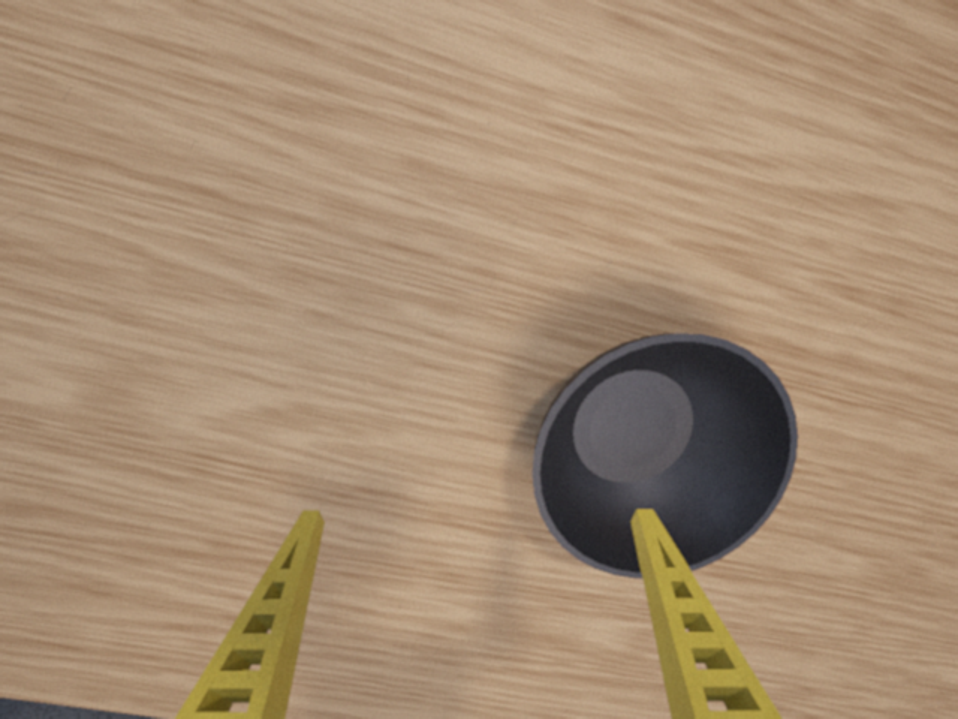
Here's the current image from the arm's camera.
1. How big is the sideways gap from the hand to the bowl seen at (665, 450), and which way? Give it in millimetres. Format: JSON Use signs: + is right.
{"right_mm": 89}
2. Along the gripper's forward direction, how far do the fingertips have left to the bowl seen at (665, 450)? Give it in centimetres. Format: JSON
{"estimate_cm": 7.6}
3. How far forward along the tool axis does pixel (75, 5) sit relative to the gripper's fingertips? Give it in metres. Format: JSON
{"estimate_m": 0.150}
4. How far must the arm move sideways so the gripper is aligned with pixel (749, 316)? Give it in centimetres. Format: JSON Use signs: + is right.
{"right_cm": 12.2}
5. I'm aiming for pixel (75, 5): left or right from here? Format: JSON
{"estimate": "left"}
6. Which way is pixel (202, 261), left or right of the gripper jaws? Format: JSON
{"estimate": "left"}
